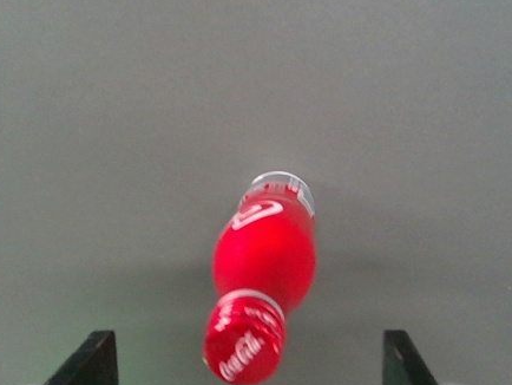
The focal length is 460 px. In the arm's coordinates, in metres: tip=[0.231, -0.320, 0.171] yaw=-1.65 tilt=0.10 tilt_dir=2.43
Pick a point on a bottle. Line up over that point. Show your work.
Bottle: pixel (263, 259)
Going straight down, the gripper lands at: (248, 323)
Gap right in the image ≈ 0.002 m
Gap up in the image ≈ 0.005 m
Image right, in the arm's axes = (cos(yaw), sin(yaw)) = (cos(-1.65), sin(-1.65)) = (-0.079, -0.997)
Image up, in the arm's axes = (-sin(yaw), cos(yaw)) = (0.997, -0.079)
Move = gap right * image right + gap up * image up = 0.002 * (-0.079, -0.997) + 0.005 * (0.997, -0.079) = (0.005, -0.002) m
Target = tip + move = (0.231, -0.320) + (0.005, -0.002) = (0.236, -0.322) m
Length of the move = sqrt(0.005^2 + (-0.002)^2) = 0.005 m
Lined up already (within 0.02 m)? 0.005 < 0.02, so yes
